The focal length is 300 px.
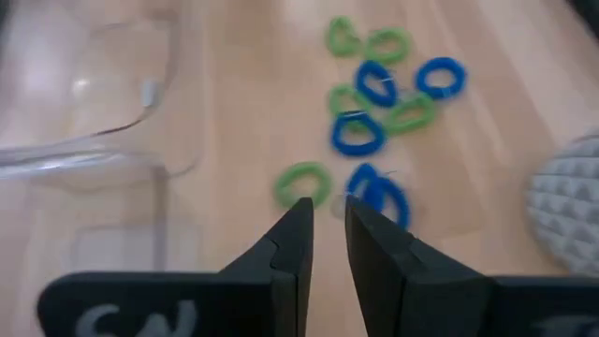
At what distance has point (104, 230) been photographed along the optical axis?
285mm

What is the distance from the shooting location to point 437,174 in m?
0.290

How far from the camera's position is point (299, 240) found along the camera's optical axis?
7.4cm

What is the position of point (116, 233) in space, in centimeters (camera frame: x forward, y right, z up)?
(28.3, -17.0, -6.2)

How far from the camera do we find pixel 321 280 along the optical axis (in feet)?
0.848

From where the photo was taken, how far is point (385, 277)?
71 mm

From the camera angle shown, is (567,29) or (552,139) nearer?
(552,139)

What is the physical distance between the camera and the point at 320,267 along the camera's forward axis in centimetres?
26.3

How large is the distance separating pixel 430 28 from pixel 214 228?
13.07 inches

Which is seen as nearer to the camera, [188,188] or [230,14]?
[188,188]

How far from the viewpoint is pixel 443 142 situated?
11.92 inches

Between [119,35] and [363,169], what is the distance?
348mm

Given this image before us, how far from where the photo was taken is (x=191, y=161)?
12.12 inches

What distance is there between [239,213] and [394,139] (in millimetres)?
169

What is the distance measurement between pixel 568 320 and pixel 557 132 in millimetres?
355

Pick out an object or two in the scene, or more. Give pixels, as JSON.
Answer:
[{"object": "blue ring", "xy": [380, 195]}, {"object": "green ring", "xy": [301, 183]}]

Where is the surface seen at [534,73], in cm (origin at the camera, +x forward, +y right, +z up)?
(33.0, 26.1, 10.4)
